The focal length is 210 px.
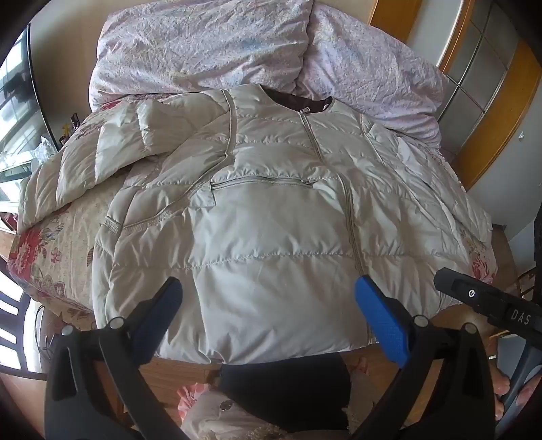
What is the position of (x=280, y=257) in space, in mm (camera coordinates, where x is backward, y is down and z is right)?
(-184, 32, 9)

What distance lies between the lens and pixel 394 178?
326 mm

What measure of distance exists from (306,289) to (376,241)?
0.401 feet

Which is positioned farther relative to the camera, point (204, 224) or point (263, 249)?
point (204, 224)

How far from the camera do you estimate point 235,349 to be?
0.446 feet

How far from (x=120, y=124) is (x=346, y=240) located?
0.408 meters

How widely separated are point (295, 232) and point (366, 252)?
9.3 centimetres

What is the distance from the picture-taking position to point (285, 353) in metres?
0.141

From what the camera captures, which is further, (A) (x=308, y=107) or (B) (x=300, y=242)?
(A) (x=308, y=107)

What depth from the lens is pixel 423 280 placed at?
0.208 m

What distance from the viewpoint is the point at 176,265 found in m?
0.194

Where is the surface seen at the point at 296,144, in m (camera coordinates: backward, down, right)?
(-0.324, -0.127, 0.043)

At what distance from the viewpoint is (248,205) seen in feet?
0.687

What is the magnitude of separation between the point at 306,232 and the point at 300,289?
0.058m

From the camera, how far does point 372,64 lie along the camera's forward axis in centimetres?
40.8

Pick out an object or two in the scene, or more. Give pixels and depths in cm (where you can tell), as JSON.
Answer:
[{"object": "floral bedspread", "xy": [51, 244]}, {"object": "cream quilted puffer jacket", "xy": [271, 217], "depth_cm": 20.4}, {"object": "wardrobe", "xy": [491, 85]}, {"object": "crumpled lilac duvet", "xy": [210, 44]}]

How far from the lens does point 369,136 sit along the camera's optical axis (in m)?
0.423

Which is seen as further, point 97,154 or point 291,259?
point 97,154
